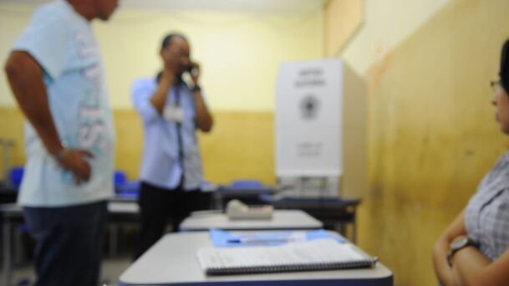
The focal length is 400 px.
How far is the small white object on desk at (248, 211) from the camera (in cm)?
177.0
